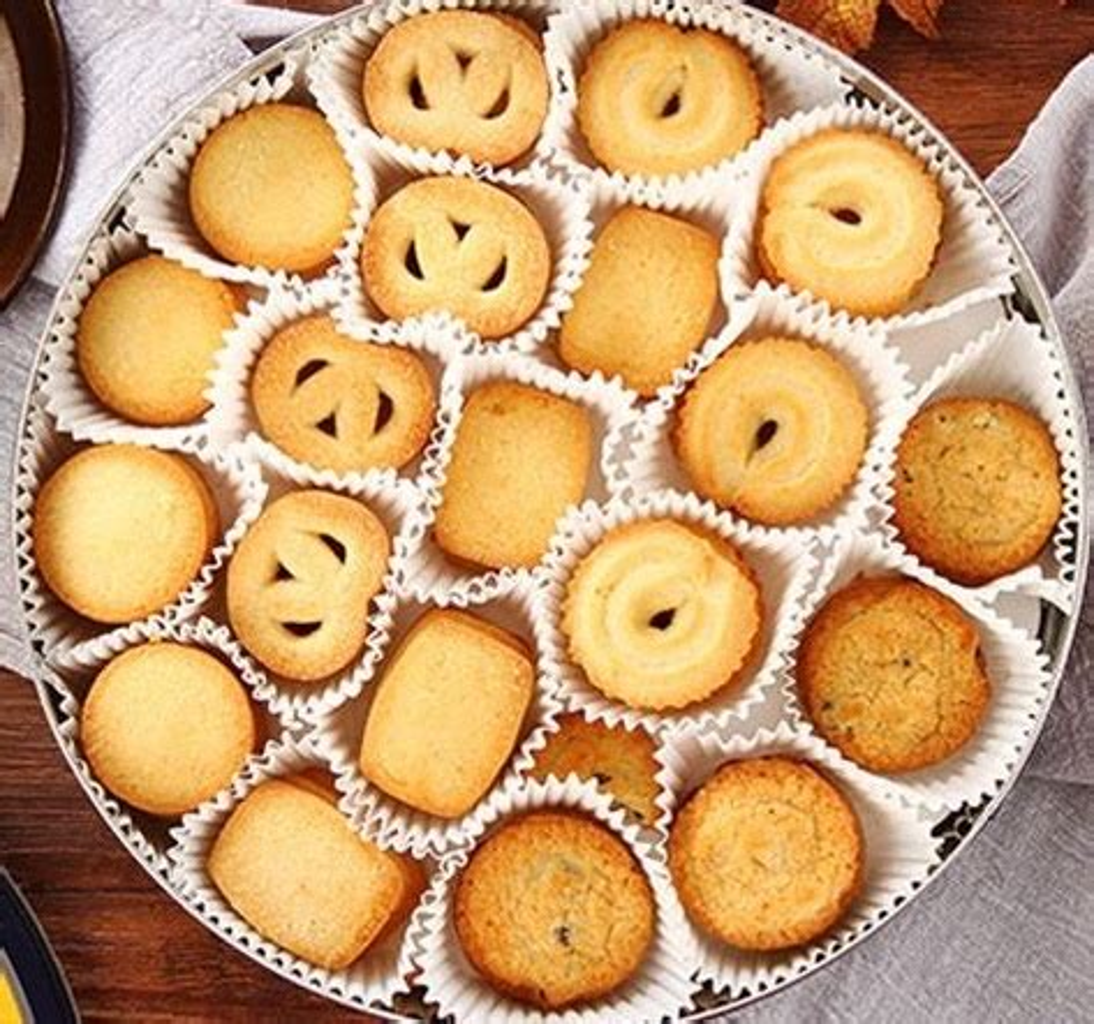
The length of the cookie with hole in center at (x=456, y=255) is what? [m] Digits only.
0.047
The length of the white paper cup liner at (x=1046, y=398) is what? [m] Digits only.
0.069
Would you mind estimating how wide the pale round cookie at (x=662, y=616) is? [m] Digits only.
0.049
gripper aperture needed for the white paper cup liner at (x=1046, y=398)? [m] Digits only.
0.049
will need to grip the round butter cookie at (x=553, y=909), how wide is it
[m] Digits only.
0.050
